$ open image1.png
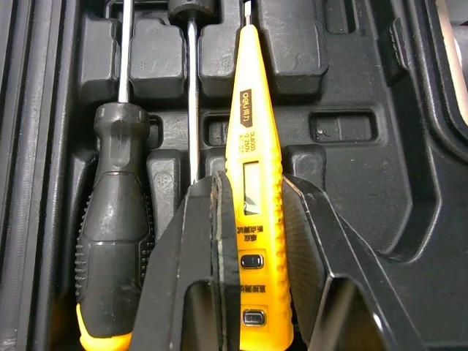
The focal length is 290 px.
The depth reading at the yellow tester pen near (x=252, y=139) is 9.6 centimeters.
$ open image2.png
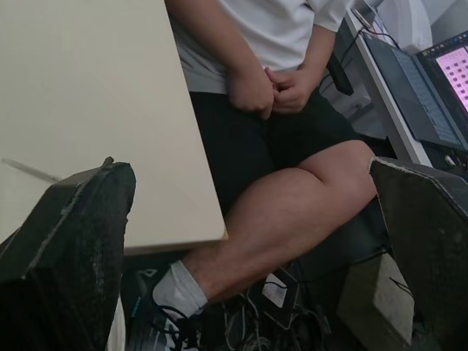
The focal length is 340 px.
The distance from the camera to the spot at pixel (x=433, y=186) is 7.3 centimeters.
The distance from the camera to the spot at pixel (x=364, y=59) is 92.6 centimeters.
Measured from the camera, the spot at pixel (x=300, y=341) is 92.1 centimeters away.
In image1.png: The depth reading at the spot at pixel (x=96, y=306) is 8.2 centimeters.
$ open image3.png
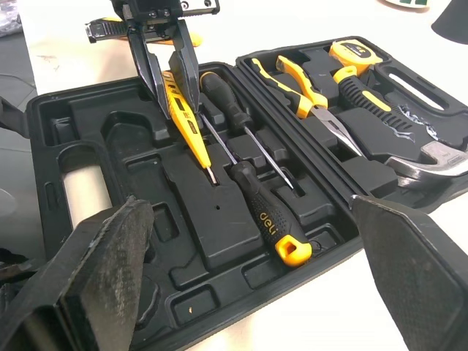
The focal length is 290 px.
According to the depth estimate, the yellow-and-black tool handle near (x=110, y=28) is 23.8 centimeters from the camera.
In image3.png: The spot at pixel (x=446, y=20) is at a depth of 46.3 centimeters.
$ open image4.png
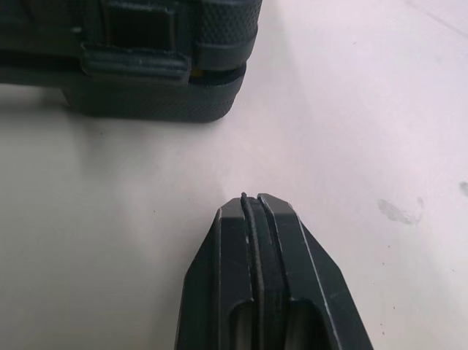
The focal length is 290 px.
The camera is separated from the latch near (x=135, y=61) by 7.8 centimeters.
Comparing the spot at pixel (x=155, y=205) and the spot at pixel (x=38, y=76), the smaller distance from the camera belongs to the spot at pixel (x=38, y=76).
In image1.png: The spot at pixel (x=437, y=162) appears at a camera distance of 10.6 centimeters.
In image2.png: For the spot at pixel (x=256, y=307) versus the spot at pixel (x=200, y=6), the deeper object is the spot at pixel (x=256, y=307).
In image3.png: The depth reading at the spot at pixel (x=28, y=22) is 37.8 centimeters.
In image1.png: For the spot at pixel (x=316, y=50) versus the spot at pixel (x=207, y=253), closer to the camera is the spot at pixel (x=207, y=253).
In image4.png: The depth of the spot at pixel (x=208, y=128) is 12.5 centimeters.
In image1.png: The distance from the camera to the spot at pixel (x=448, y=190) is 10.4 centimeters.
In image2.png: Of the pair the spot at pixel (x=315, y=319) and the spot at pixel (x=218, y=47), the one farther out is the spot at pixel (x=315, y=319).
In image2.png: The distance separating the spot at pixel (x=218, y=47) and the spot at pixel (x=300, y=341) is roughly 77.7 centimeters.
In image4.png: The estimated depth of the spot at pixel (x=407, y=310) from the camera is 10.6 centimeters.
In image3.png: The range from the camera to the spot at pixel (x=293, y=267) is 18.0 centimeters.
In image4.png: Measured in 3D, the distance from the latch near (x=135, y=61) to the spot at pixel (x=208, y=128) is 5.1 centimeters.
